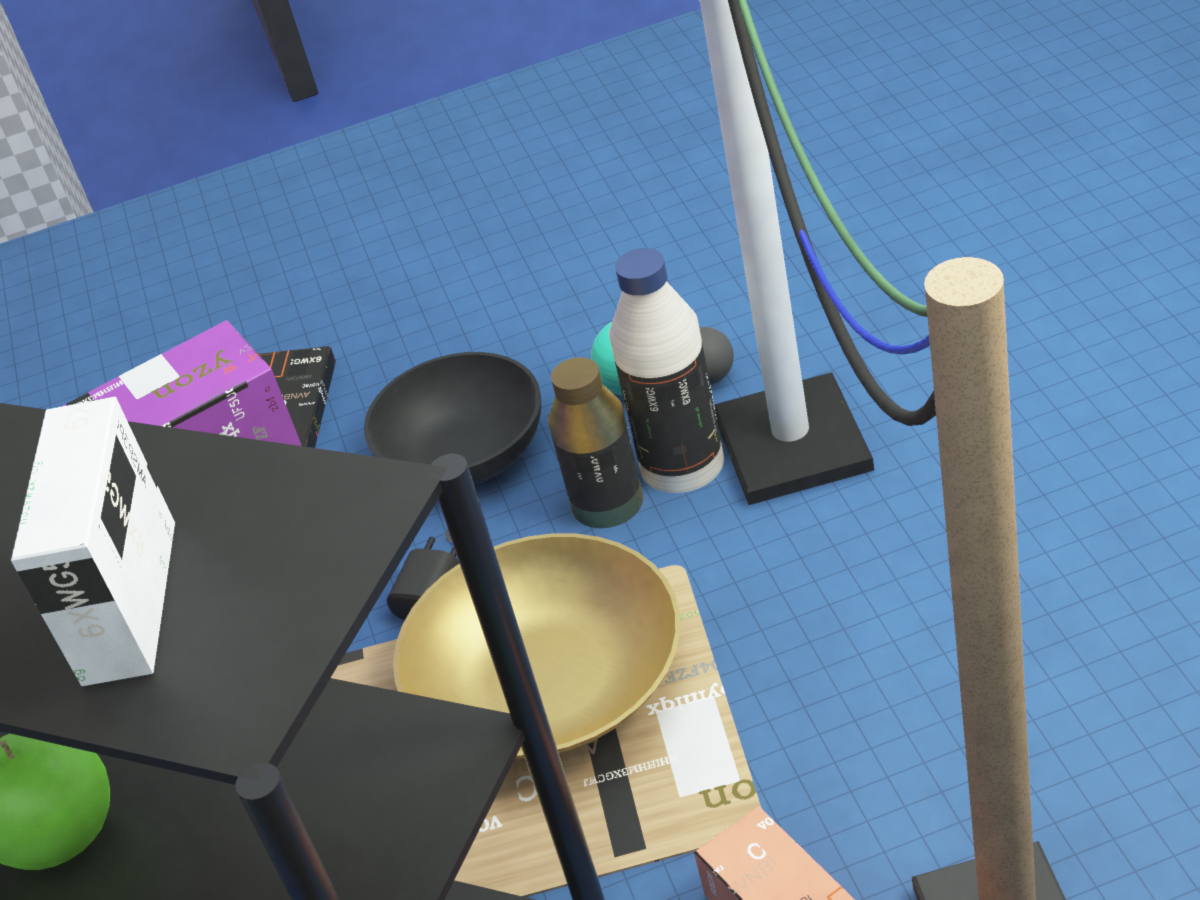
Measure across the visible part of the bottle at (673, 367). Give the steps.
True size ~ 5.4 cm
Opposite edges: (619, 378), (705, 361)
Apparent size = sqrt((705 - 619)**2 + (378 - 361)**2) = 88 px
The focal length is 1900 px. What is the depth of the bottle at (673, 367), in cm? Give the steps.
Depth = focal length * true size / apparent size = 1900 * 5.4 / 88 = 116.6 cm
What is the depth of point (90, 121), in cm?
326.2
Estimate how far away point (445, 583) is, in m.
1.161
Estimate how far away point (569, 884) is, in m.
0.976
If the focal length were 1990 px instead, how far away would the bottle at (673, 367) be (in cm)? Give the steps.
Depth = focal length * true size / apparent size = 1990 * 5.4 / 88 = 122.1 cm
